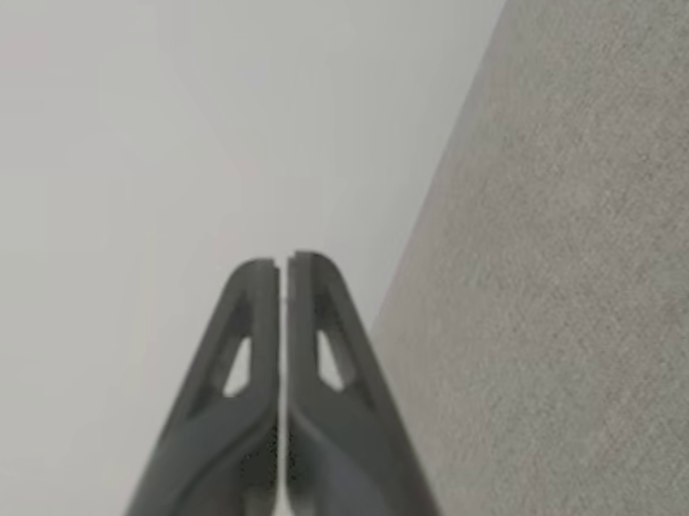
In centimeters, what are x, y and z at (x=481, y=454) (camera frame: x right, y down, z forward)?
(5.1, 7.3, 34.0)

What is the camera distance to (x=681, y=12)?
0.258 m

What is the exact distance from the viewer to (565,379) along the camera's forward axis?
29.2 cm

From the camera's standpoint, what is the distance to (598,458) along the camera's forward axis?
270 mm

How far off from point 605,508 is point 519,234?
110 millimetres

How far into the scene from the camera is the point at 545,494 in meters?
0.296

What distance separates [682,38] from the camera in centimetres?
25.5

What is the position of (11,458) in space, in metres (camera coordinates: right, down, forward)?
(-0.289, 0.173, 0.743)

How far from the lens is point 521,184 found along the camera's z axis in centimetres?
34.6

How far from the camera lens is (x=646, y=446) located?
0.817 feet

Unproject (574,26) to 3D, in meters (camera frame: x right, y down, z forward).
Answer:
(0.088, -0.088, 0.324)

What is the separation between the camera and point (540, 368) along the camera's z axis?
1.011ft

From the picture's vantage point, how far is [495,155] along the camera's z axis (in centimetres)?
37.4
